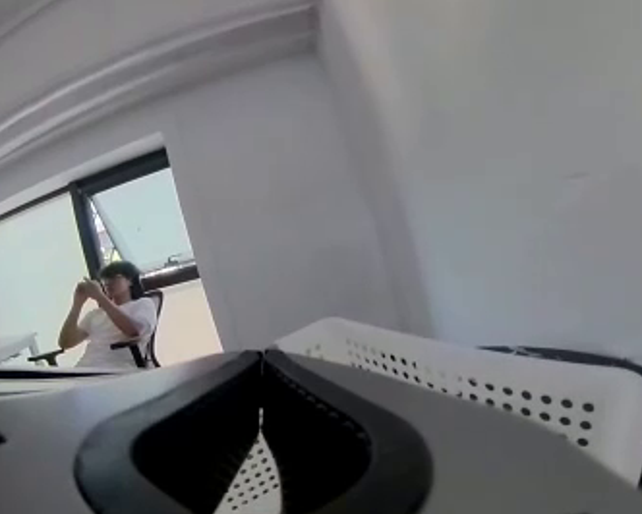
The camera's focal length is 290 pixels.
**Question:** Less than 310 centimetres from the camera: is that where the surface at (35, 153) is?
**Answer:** yes

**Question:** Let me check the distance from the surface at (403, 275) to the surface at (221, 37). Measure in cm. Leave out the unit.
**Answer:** 149.9

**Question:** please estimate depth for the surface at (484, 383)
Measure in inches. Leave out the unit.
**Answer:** 9.2

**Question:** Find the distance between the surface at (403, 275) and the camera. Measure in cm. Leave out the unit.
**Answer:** 145.1

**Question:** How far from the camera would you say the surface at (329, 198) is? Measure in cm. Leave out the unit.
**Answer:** 161.6

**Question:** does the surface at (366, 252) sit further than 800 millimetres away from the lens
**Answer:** yes

